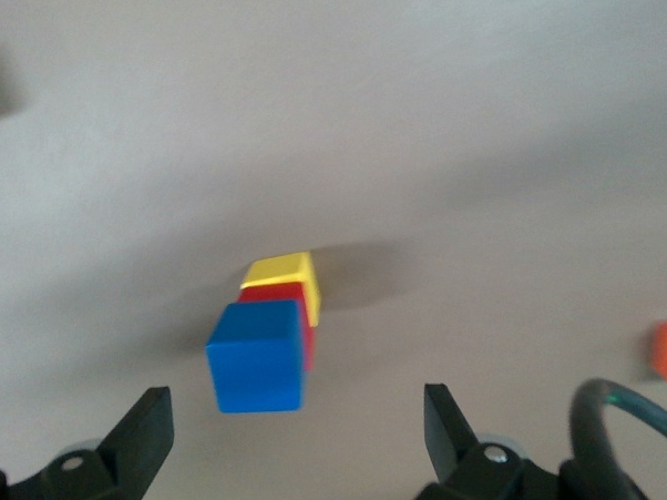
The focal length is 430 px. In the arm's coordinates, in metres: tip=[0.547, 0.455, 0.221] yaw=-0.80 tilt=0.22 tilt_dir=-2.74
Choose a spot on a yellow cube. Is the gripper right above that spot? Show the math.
Yellow cube: pixel (287, 267)
Going straight down, the gripper lands at: (331, 225)
Offset right in the image ≈ -0.034 m
Offset up in the image ≈ -0.029 m
Image right, in the arm's axes = (cos(yaw), sin(yaw)) = (cos(-0.80), sin(-0.80)) = (0.697, -0.717)
Image up, in the arm's axes = (-sin(yaw), cos(yaw)) = (0.717, 0.697)
Move = offset right × image right + offset up × image up = -0.034 × (0.697, -0.717) + (-0.029) × (0.717, 0.697) = (-0.044, 0.004) m
Goal = tip + move = (0.547, 0.455) + (-0.044, 0.004) = (0.503, 0.459) m
Distance to move = √((-0.044)² + 0.004²) = 0.044 m
Lined up (within 0.02 m)? 0.044 ≥ 0.02, so no
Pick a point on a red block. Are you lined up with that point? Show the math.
Red block: pixel (293, 289)
Going straight down, the gripper lands at: (331, 225)
Offset right in the image ≈ -0.025 m
Offset up in the image ≈ -0.031 m
Image right, in the arm's axes = (cos(yaw), sin(yaw)) = (cos(-0.80), sin(-0.80)) = (0.697, -0.717)
Image up, in the arm's axes = (-sin(yaw), cos(yaw)) = (0.717, 0.697)
Move = offset right × image right + offset up × image up = -0.025 × (0.697, -0.717) + (-0.031) × (0.717, 0.697) = (-0.040, -0.004) m
Goal = tip + move = (0.547, 0.455) + (-0.040, -0.004) = (0.507, 0.451) m
Distance to move = √((-0.040)² + (-0.004)²) = 0.040 m
Lined up (within 0.02 m)? 0.040 ≥ 0.02, so no
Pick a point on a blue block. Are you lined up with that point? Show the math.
Blue block: pixel (253, 347)
Going straight down, the gripper lands at: (331, 225)
Offset right in the image ≈ -0.037 m
Offset up in the image ≈ -0.031 m
Image right, in the arm's axes = (cos(yaw), sin(yaw)) = (cos(-0.80), sin(-0.80)) = (0.697, -0.717)
Image up, in the arm's axes = (-sin(yaw), cos(yaw)) = (0.717, 0.697)
Move = offset right × image right + offset up × image up = -0.037 × (0.697, -0.717) + (-0.031) × (0.717, 0.697) = (-0.048, 0.005) m
Goal = tip + move = (0.547, 0.455) + (-0.048, 0.005) = (0.499, 0.460) m
Distance to move = √((-0.048)² + 0.005²) = 0.048 m
Lined up (within 0.02 m)? 0.048 ≥ 0.02, so no
